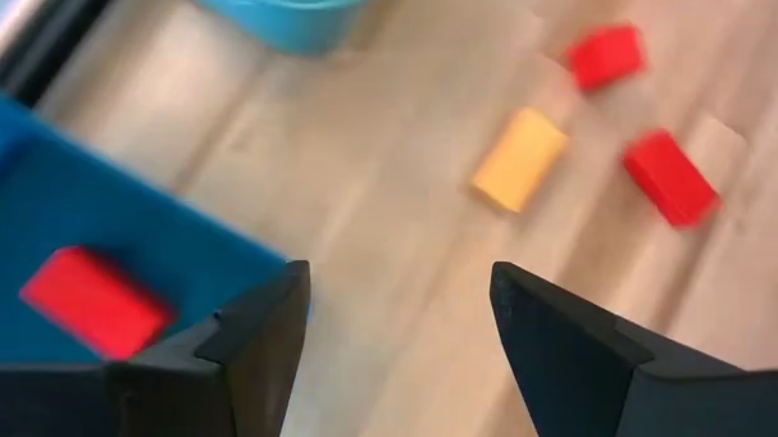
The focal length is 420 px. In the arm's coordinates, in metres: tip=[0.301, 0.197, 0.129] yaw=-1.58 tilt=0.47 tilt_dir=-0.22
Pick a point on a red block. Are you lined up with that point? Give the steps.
Red block: at (94, 301)
Where the gripper would land: (364, 268)
Offset right in the image ≈ -0.134 m
Offset up in the image ≈ -0.014 m
Image right, in the arm's axes = (cos(yaw), sin(yaw)) = (cos(-1.58), sin(-1.58)) = (-0.009, -1.000)
Image up, in the arm's axes = (-sin(yaw), cos(yaw)) = (1.000, -0.009)
Move = offset right * image right + offset up * image up = -0.134 * (-0.009, -1.000) + (-0.014) * (1.000, -0.009) = (-0.013, 0.134) m
Goal = tip + move = (0.301, 0.197) + (-0.013, 0.134) = (0.288, 0.331) m
Distance to move = sqrt((-0.013)^2 + 0.134^2) = 0.135 m
Lined up (within 0.02 m)? 0.135 >= 0.02, so no
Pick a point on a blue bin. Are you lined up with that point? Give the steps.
Blue bin: at (35, 194)
Where the gripper would land: (364, 268)
Offset right in the image ≈ -0.183 m
Offset up in the image ≈ 0.042 m
Image right, in the arm's axes = (cos(yaw), sin(yaw)) = (cos(-1.58), sin(-1.58)) = (-0.009, -1.000)
Image up, in the arm's axes = (-sin(yaw), cos(yaw)) = (1.000, -0.009)
Move = offset right * image right + offset up * image up = -0.183 * (-0.009, -1.000) + 0.042 * (1.000, -0.009) = (0.044, 0.183) m
Goal = tip + move = (0.301, 0.197) + (0.044, 0.183) = (0.345, 0.380) m
Distance to move = sqrt(0.044^2 + 0.183^2) = 0.188 m
Lined up (within 0.02 m)? 0.188 >= 0.02, so no
